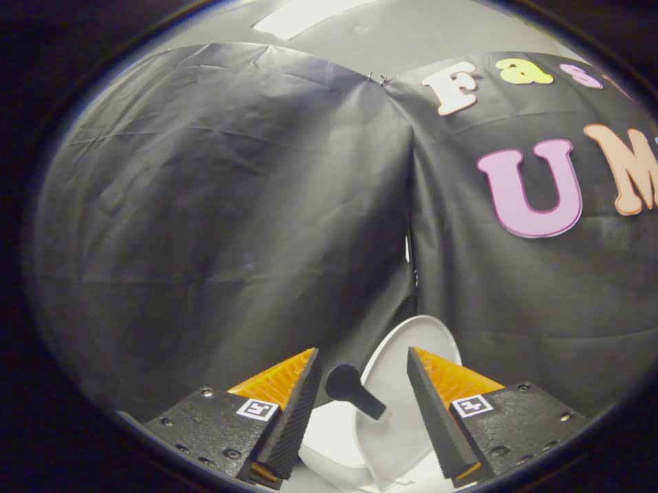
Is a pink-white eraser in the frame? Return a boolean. False
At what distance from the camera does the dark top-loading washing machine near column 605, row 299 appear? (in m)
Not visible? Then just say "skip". skip
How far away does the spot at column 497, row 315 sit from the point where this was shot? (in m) 0.419m
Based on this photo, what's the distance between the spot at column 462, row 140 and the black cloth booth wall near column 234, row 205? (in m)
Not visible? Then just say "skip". 0.748m
